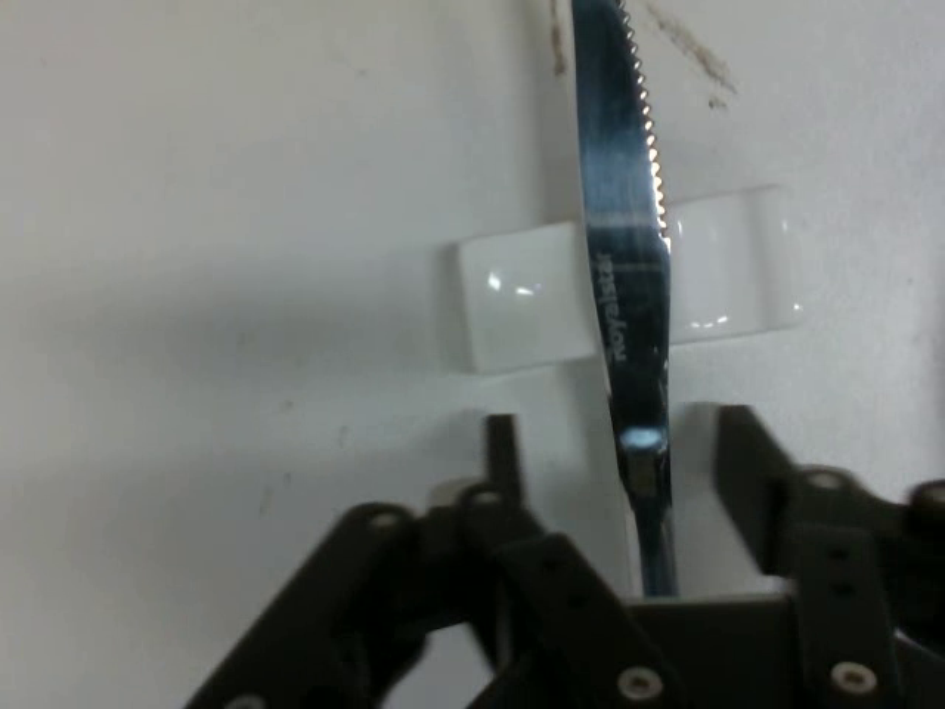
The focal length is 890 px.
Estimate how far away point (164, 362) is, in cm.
22.6
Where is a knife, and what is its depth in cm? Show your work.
Location: (628, 244)
Endpoints: (593, 301), (670, 292)
Size in the image = √((670 - 593)² + (301 - 292)²) = 78 px
True size ≈ 1.6 cm
Depth = focal length · true size / size in the image = 890 · 1.6 / 78 = 18.3 cm
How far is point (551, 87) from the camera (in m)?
0.22
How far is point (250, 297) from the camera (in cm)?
22.4
